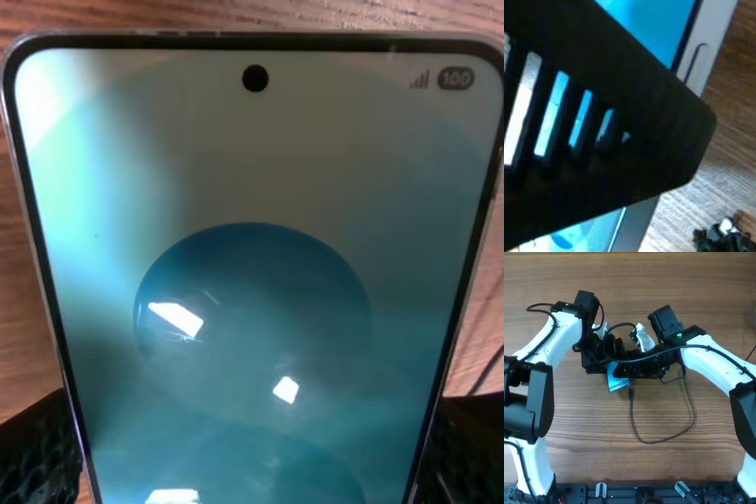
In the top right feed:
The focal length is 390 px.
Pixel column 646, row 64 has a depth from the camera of 6 centimeters.
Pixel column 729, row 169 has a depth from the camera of 14 centimeters.
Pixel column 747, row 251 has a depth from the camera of 9 centimeters.
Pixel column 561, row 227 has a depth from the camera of 6 centimeters.
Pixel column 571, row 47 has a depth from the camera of 5 centimeters.
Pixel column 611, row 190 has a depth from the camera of 6 centimeters.
